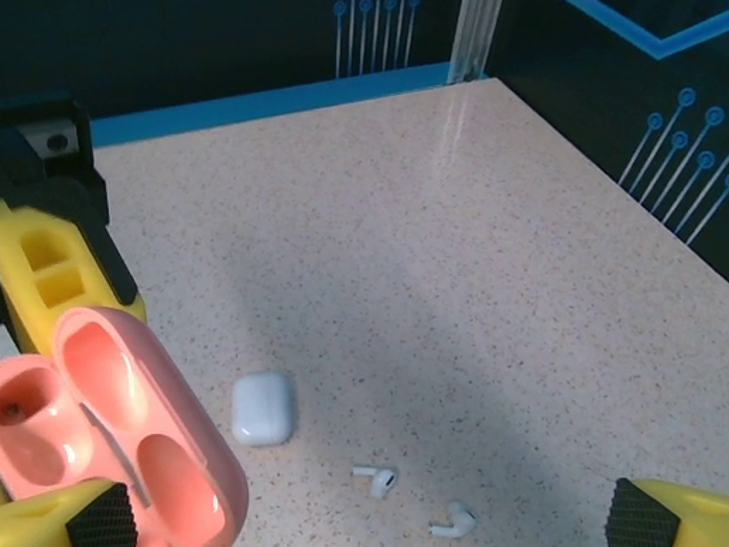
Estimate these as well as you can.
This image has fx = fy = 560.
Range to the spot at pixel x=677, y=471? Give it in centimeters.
42.2
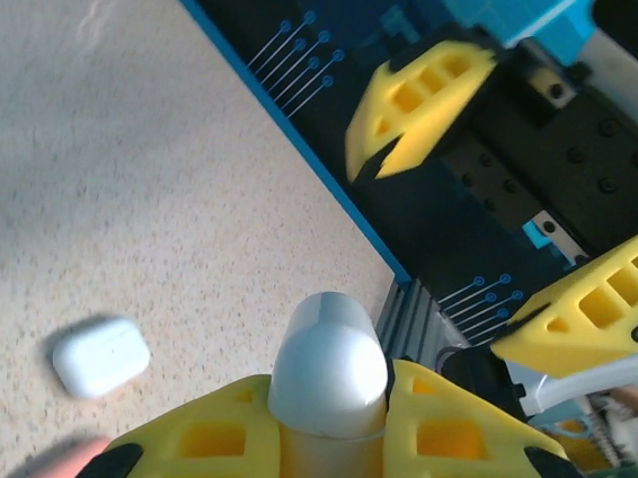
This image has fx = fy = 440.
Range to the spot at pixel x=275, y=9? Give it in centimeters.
69.8
